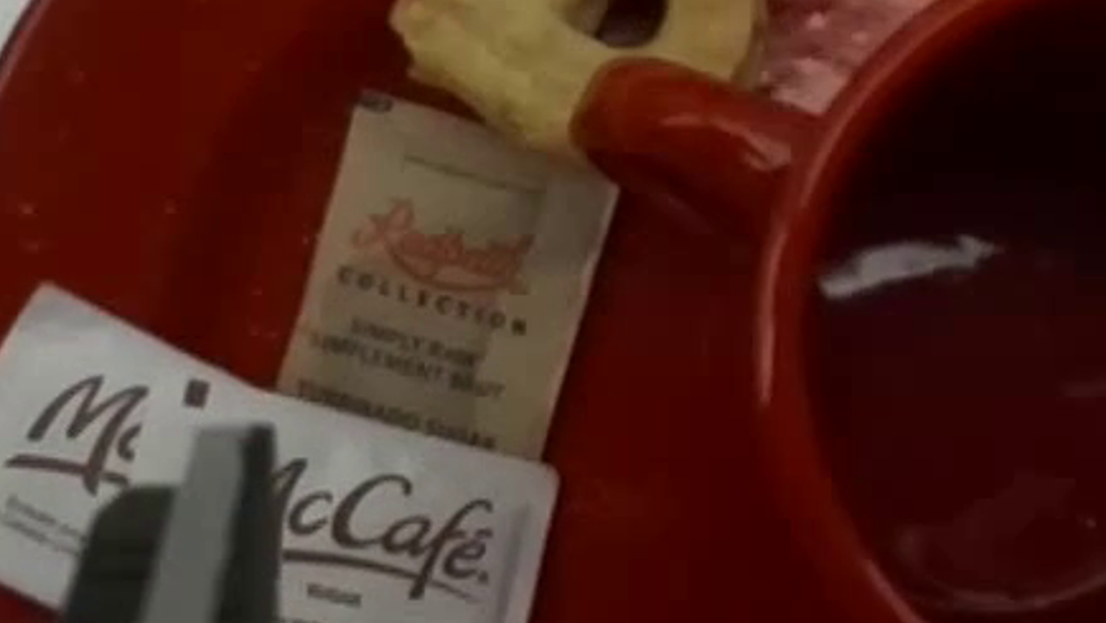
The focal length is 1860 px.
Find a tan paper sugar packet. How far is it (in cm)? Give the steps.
Position in the image: (451, 268)
Edge pixels: (408, 426), (489, 132)
Apparent size = sqrt((489 - 408)**2 + (426 - 132)**2) = 305 px
Real size ~ 4.6 cm
Depth = focal length * real size / apparent size = 1860 * 4.6 / 305 = 28.1 cm
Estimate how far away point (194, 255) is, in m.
0.28
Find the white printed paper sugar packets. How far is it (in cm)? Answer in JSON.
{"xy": [392, 565], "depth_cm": 26.8}
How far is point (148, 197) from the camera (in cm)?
27.6
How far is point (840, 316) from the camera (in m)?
0.28
